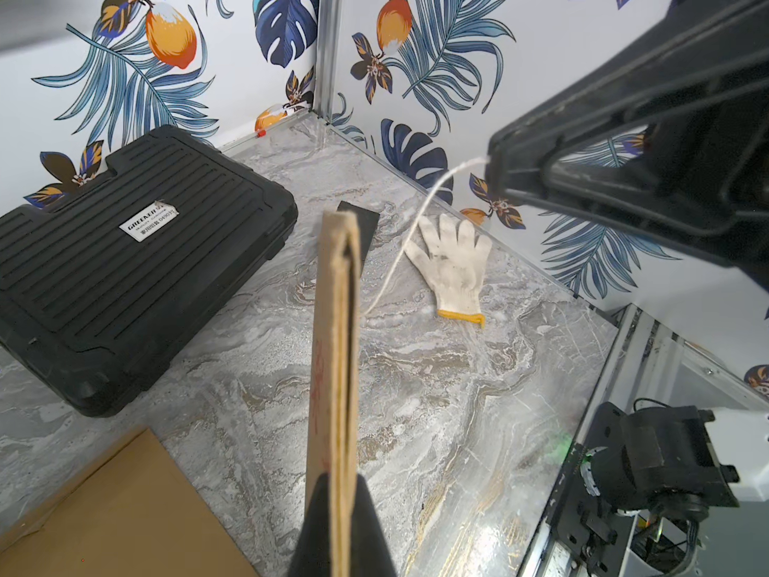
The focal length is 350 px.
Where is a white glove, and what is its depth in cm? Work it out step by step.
Position in the image: (451, 270)
Edge pixels: (415, 265), (484, 271)
Span in pixels = √((484 - 415)² + (271 - 265)²) = 69 px
Real span ≈ 11.9 cm
Distance = focal length × real span / span in pixels = 350 × 11.9 / 69 = 60.4 cm
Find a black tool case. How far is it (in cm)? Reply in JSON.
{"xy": [92, 303], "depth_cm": 38.5}
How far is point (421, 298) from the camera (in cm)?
55.1
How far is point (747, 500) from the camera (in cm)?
30.3
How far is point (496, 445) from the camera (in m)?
0.444
